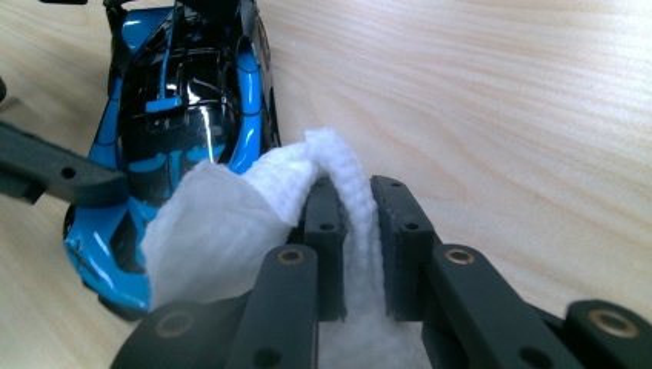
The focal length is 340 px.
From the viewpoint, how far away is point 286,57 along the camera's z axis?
0.542ft

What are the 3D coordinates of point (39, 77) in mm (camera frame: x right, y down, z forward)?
(-159, -59, 184)

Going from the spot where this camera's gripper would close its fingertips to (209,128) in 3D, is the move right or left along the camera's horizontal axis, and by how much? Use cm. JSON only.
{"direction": "left", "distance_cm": 4.7}

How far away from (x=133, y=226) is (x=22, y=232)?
2.70 inches

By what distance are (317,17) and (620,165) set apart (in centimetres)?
14.9

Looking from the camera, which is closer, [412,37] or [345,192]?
[345,192]

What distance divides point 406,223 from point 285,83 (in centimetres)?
10.9

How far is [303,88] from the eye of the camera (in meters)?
0.15

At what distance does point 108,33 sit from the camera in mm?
198

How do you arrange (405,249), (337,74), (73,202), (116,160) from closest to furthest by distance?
(405,249), (73,202), (116,160), (337,74)

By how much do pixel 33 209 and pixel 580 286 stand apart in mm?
201

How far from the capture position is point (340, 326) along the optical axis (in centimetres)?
7.2

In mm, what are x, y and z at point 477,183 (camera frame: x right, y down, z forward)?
(54, 0, 118)

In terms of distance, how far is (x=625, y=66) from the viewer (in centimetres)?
13.5

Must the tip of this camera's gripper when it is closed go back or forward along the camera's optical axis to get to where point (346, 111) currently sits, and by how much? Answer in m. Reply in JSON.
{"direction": "forward", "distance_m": 0.030}

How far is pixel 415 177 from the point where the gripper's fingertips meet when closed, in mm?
27

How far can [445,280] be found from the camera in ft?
0.18

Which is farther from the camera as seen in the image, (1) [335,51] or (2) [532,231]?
(1) [335,51]

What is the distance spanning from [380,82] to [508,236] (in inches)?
3.24

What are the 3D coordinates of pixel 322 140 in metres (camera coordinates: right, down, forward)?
(-0.001, -0.011, 0.084)

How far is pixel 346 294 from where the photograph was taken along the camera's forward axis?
0.241 ft

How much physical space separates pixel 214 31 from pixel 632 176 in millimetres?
161

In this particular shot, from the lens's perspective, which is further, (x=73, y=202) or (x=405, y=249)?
(x=73, y=202)

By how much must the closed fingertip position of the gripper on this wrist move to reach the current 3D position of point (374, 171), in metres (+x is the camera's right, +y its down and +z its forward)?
(0.009, -0.011, 0.013)

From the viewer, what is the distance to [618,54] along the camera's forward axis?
0.457 feet

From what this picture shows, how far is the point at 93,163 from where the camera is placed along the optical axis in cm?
8.5

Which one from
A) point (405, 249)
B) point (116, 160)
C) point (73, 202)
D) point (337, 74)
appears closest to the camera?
point (405, 249)
